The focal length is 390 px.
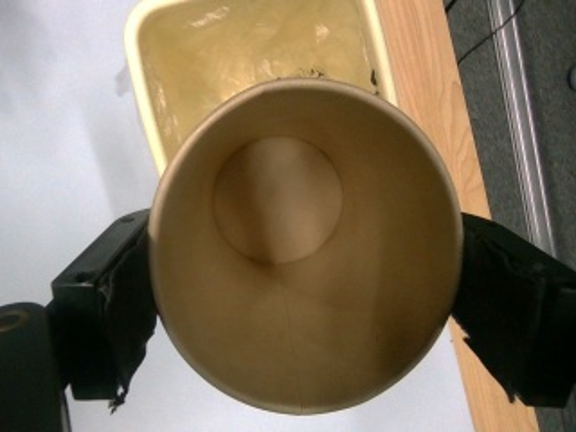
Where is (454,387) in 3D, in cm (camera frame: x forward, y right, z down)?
(46.3, 19.1, 19.8)

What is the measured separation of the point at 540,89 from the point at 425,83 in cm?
97.3

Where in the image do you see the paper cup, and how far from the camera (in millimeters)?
[305,243], 171 millimeters

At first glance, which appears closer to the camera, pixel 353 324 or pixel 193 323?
pixel 193 323

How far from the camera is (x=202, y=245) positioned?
0.428 ft

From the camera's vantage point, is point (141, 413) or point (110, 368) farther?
point (141, 413)

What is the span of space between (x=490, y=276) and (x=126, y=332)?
73 millimetres

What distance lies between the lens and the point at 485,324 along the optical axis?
0.278 feet

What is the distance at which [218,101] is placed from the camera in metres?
0.367

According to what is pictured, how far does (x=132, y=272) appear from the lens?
75 millimetres

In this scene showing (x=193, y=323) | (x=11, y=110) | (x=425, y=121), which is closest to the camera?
(x=193, y=323)

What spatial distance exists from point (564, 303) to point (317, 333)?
0.212 ft

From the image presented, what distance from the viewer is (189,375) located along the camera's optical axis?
386 millimetres

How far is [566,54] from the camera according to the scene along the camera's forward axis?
1.195 meters

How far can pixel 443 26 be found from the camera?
442mm

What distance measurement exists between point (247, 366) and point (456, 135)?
0.438 metres

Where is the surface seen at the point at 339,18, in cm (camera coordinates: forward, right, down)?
(27.7, 3.5, -13.9)

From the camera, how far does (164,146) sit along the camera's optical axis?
0.767ft
